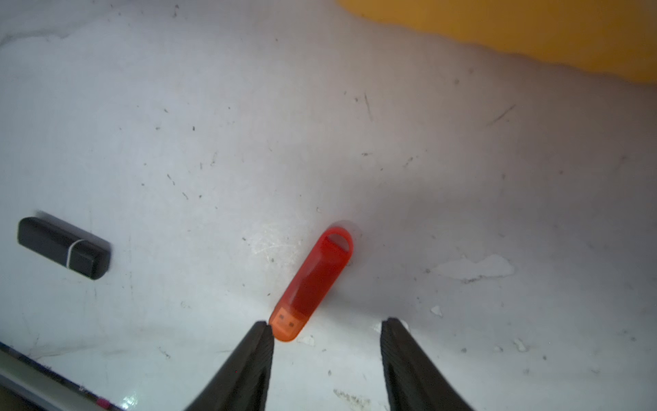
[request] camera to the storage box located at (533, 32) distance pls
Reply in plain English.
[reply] The storage box located at (533, 32) is at a depth of 8.9 centimeters.
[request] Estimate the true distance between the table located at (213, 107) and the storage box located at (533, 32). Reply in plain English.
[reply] distance from the table located at (213, 107) to the storage box located at (533, 32) is roughly 14.1 centimeters
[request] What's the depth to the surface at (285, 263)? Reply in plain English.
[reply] In camera coordinates, the surface at (285, 263) has a depth of 12.0 centimeters.
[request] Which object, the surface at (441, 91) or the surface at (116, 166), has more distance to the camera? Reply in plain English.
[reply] Depth comparison of the surface at (441, 91) and the surface at (116, 166): the farther is the surface at (116, 166).
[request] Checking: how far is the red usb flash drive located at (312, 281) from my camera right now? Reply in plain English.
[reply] The range from the camera to the red usb flash drive located at (312, 281) is 11.1 centimeters.
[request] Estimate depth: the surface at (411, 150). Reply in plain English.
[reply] The surface at (411, 150) has a depth from the camera of 10.4 centimeters.
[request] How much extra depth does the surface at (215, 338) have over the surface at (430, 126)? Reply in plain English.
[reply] Depth-wise, the surface at (215, 338) exceeds the surface at (430, 126) by 3.2 centimeters.
